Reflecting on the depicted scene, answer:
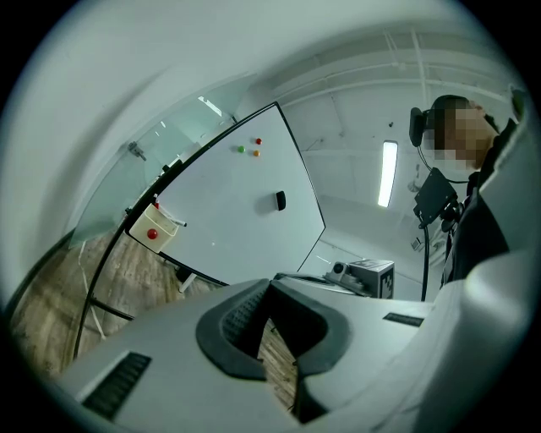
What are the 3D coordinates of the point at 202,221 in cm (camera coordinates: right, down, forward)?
(-27.1, 2.4, 48.1)

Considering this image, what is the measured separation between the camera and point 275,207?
719 millimetres

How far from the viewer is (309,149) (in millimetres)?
2707

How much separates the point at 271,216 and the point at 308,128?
2.559m

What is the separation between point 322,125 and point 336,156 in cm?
70.2

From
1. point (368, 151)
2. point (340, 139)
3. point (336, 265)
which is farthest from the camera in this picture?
point (340, 139)

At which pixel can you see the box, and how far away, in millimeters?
(153, 232), 284 millimeters

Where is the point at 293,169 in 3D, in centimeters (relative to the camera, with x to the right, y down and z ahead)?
(14.7, -27.7, 73.6)

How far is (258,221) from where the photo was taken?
2.187 feet

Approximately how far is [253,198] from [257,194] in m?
0.029

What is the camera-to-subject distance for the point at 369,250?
2461mm

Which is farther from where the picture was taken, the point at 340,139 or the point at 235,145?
the point at 340,139

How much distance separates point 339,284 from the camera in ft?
0.538

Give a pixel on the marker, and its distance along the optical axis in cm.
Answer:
(173, 222), 37.2 cm

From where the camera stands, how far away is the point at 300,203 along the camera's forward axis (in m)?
0.863

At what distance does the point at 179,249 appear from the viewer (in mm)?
445

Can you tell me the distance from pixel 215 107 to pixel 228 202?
4.388ft

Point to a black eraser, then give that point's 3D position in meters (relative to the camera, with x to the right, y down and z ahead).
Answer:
[281,200], at (0.063, -0.079, 0.684)

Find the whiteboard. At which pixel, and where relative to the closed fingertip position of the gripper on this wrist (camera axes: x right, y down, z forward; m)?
(237, 212), offset (-0.153, -0.066, 0.469)

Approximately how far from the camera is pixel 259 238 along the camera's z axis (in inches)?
27.63

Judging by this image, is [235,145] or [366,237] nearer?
[235,145]
